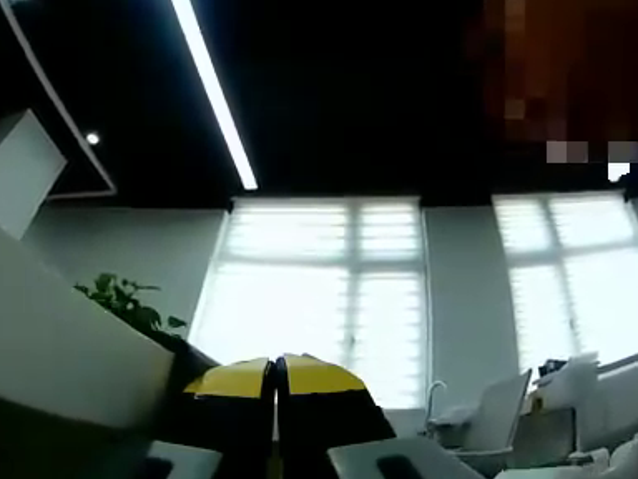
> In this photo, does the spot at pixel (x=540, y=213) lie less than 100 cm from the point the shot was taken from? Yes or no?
No
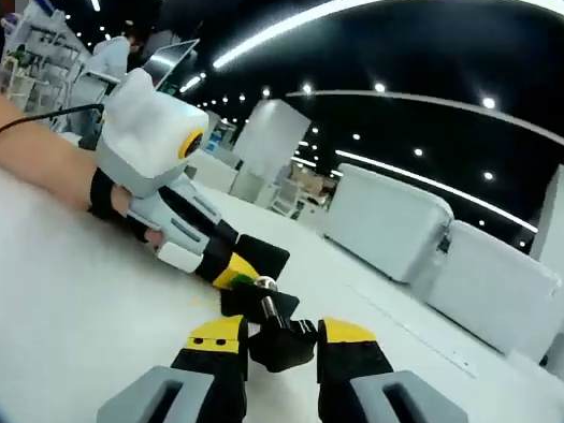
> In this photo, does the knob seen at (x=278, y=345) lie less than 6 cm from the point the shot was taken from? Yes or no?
No
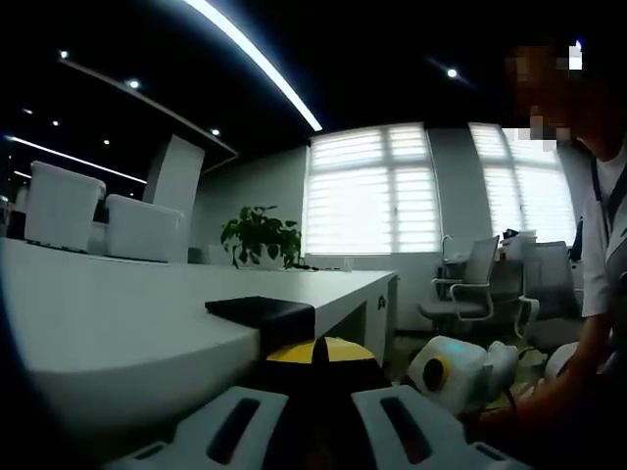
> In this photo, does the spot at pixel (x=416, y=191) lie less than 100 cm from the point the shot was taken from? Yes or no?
No
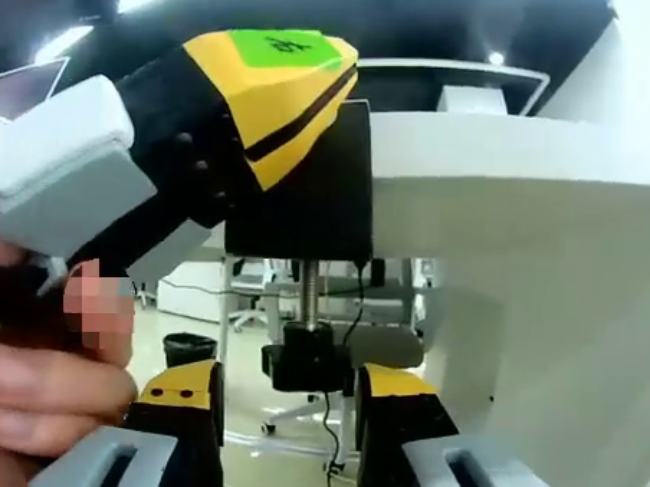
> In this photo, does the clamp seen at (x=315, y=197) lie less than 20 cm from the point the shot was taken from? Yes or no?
Yes
